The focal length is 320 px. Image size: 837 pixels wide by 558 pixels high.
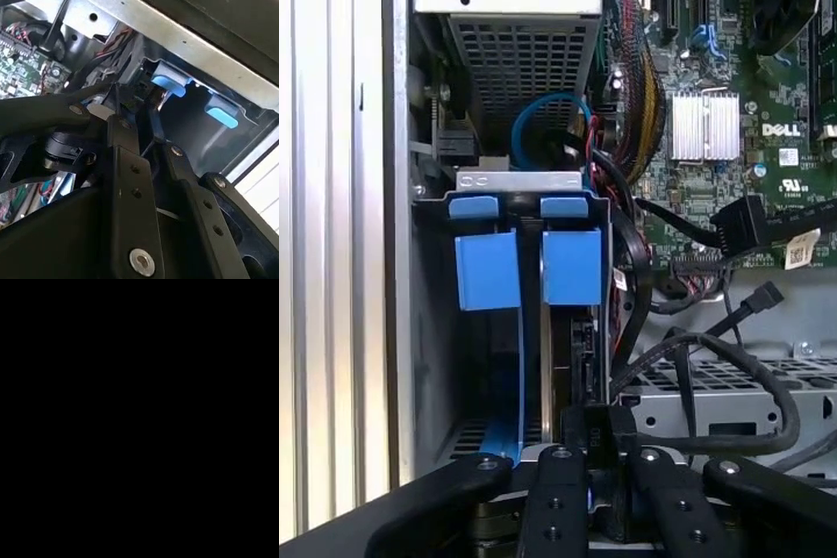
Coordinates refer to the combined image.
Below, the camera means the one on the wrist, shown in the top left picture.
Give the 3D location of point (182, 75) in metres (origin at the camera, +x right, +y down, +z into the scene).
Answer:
(0.020, -0.029, 0.146)

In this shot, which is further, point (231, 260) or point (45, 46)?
point (45, 46)

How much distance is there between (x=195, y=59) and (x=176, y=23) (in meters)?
0.017

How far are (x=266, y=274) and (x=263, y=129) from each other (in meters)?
0.078

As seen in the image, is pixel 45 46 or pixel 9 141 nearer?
pixel 9 141

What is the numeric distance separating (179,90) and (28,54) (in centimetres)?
18.1

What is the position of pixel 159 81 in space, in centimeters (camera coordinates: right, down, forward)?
(0.9, -2.6, 14.3)

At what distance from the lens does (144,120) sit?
0.144 metres

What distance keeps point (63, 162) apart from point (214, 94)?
0.273 feet

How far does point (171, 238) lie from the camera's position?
85 millimetres

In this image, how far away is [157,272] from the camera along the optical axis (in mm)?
66

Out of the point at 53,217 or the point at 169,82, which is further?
the point at 169,82

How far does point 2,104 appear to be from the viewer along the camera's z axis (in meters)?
0.090

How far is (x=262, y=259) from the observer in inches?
3.83

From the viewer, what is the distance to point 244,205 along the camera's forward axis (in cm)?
11.0

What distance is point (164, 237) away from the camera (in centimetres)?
8.4

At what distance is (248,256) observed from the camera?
0.334 feet
